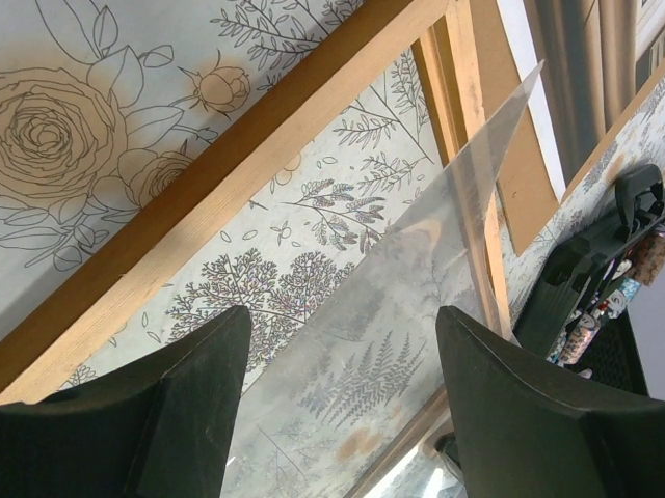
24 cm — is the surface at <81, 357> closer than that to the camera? Yes.
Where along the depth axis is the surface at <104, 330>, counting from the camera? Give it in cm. 15.8 cm.
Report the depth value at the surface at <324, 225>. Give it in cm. 22.7 cm.
